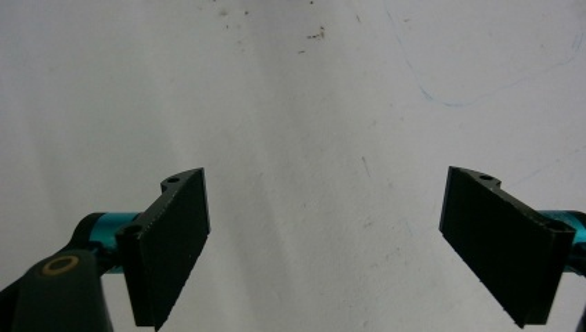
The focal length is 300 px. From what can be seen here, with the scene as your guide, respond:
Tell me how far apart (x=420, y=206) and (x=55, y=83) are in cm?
24.5

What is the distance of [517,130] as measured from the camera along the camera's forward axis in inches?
9.29

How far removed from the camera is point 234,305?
182 mm

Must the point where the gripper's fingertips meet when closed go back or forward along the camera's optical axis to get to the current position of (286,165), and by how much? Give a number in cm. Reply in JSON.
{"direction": "forward", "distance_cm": 8.4}

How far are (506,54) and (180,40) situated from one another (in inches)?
9.86

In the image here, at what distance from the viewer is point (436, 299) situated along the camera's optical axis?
209mm

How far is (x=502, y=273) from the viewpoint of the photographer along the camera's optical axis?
0.077 metres

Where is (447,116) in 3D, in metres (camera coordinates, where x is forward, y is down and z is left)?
(0.224, -0.037, -0.117)

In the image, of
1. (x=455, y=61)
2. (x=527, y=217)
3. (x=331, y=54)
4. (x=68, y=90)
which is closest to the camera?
(x=527, y=217)

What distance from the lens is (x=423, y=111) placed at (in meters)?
0.221

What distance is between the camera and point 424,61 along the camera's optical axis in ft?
0.738

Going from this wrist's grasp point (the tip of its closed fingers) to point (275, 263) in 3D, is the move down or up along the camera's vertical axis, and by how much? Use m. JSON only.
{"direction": "down", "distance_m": 0.053}

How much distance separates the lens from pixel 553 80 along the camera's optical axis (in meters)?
0.248

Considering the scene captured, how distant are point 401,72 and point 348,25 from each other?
51 mm

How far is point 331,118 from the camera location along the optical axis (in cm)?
20.6

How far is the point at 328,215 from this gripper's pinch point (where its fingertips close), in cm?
9.1

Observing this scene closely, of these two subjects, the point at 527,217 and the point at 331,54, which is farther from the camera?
the point at 331,54

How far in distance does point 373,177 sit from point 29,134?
0.691ft

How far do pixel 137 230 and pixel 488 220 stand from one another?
8.9cm

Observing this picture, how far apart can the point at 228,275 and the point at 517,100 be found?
257mm

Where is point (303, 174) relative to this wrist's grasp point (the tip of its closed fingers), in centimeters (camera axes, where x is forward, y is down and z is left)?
(8.6, -0.3, 0.1)

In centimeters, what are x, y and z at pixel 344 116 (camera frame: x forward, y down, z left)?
(20.8, -3.5, -3.7)

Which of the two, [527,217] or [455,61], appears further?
[455,61]

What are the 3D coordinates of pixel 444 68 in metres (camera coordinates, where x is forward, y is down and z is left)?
(0.228, -0.075, -0.117)

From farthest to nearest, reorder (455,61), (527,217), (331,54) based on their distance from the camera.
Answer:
1. (455,61)
2. (331,54)
3. (527,217)

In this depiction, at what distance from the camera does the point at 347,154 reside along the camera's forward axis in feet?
0.674

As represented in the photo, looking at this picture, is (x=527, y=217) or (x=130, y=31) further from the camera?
(x=130, y=31)
